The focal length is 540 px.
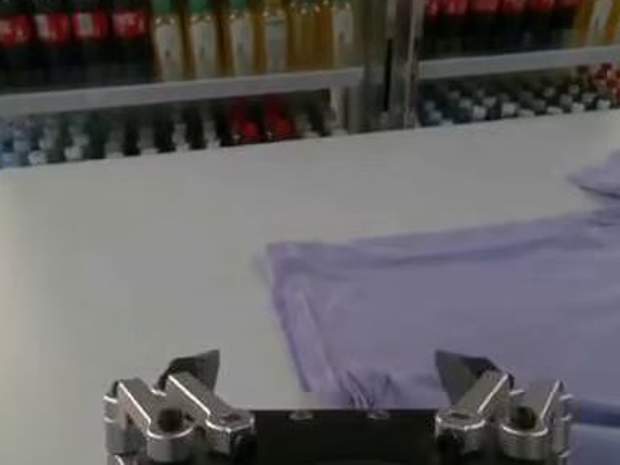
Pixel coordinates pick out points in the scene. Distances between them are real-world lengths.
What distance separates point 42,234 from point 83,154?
2.399 ft

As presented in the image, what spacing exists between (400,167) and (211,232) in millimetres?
228

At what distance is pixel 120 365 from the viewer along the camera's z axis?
34.9 centimetres

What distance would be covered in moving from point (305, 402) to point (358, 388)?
0.114ft

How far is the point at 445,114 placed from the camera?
1.365m

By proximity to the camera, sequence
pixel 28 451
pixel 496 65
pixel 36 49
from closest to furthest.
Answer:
pixel 28 451 → pixel 36 49 → pixel 496 65

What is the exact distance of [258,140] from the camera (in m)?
1.206

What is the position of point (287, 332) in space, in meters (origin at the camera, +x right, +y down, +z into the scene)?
(-0.016, 0.071, 0.377)

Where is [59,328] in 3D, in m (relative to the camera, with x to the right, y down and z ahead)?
(-0.181, 0.069, 0.379)

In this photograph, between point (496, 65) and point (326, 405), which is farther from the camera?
point (496, 65)

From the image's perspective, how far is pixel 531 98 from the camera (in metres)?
1.421

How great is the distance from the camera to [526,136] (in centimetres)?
66.1

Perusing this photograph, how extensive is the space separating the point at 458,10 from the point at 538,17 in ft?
0.658

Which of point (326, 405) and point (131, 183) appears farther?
point (131, 183)

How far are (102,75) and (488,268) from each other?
90.9cm

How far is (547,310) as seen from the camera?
1.301 feet

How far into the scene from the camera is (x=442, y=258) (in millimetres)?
451

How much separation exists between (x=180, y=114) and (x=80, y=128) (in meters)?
0.238

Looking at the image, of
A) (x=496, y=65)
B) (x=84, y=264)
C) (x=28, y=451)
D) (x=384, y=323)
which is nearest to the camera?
(x=28, y=451)

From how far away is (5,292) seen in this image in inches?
16.19

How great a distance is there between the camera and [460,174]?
0.579m

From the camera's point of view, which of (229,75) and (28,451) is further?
(229,75)

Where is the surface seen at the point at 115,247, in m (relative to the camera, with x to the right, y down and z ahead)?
(-0.170, 0.013, 0.464)
